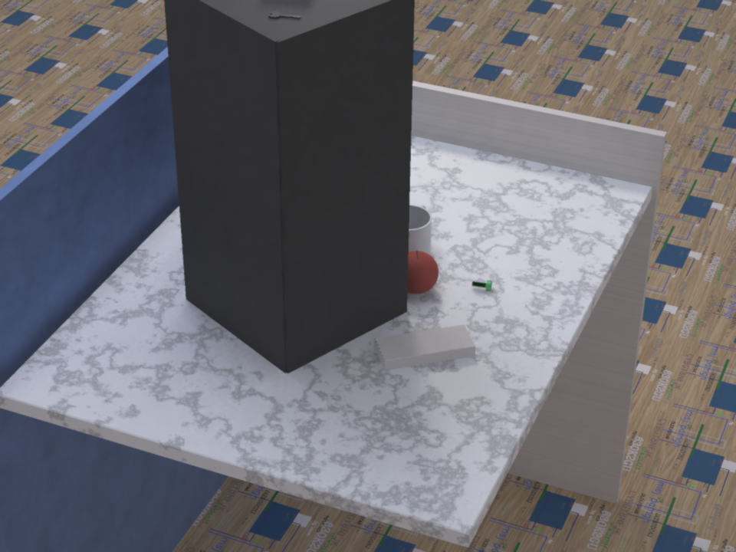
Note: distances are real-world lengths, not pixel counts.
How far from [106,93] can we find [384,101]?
2.883 m

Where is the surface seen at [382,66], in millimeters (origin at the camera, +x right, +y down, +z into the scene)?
(22, -327, 2472)

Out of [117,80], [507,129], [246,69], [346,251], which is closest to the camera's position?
[246,69]

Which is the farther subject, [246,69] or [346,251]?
[346,251]

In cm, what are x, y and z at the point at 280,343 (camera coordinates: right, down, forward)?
(-14.4, 11.1, 262.1)

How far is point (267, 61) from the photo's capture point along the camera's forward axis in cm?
233.5

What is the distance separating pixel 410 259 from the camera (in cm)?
280.4

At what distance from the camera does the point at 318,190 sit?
8.200 feet

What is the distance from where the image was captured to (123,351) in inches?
106.15

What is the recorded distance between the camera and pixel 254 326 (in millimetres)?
2667

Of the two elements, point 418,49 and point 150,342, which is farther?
point 418,49

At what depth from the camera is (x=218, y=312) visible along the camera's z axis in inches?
108.22

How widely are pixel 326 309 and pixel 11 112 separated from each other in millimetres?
2774

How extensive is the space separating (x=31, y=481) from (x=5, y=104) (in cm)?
258.4

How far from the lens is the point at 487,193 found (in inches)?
122.99

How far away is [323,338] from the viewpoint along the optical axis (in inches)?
105.18

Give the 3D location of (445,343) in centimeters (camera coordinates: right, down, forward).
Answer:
(13.2, 11.4, 268.6)

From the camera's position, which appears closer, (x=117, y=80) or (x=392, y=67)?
(x=392, y=67)

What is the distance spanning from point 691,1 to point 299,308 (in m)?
3.674

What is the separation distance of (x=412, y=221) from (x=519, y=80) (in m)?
2.472

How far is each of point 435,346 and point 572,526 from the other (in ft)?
3.451

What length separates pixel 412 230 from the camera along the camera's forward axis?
2871 mm

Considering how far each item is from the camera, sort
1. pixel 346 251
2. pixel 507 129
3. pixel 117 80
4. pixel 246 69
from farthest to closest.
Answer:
pixel 117 80 → pixel 507 129 → pixel 346 251 → pixel 246 69
